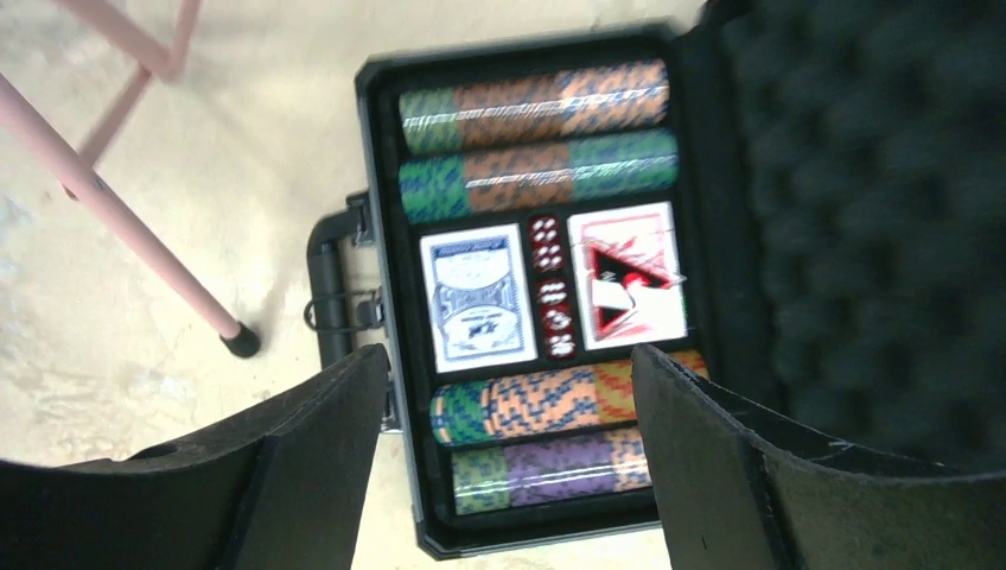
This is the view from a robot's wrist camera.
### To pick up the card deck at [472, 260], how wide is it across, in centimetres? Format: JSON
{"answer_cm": 6.5}

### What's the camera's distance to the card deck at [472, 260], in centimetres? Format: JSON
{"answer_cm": 34.4}

